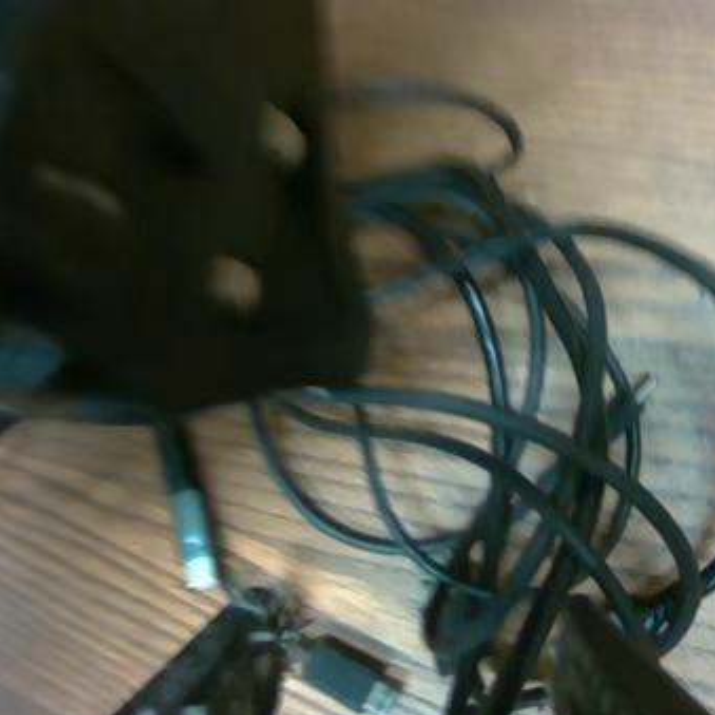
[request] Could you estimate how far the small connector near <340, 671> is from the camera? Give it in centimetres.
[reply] 18.7 cm.
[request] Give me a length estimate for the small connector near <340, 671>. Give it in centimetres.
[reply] 2.7 cm.
